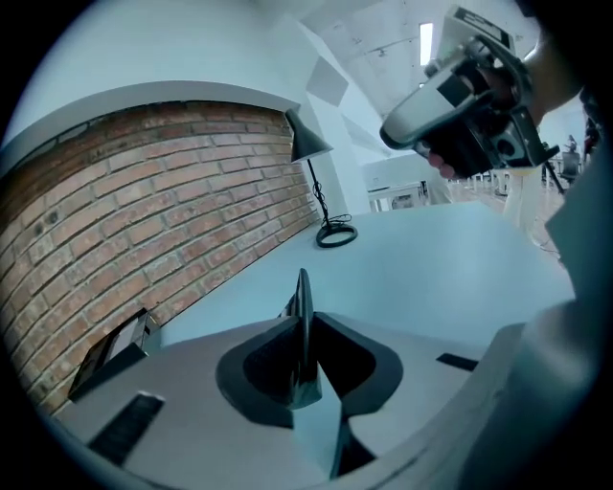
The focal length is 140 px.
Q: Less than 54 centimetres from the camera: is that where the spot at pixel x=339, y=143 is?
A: nope
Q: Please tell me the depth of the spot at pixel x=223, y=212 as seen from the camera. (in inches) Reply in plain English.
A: The spot at pixel x=223, y=212 is at a depth of 17.6 inches.
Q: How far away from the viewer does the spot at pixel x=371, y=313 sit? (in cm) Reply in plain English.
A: Looking through the camera, the spot at pixel x=371, y=313 is about 18.5 centimetres away.
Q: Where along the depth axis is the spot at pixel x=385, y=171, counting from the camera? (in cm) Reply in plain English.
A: Looking through the camera, the spot at pixel x=385, y=171 is about 106.3 centimetres away.
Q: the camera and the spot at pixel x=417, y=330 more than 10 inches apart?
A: nope
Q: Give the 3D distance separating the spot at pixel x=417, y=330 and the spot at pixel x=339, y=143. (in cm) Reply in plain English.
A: The spot at pixel x=339, y=143 lies at a distance from the spot at pixel x=417, y=330 of about 90.7 centimetres.
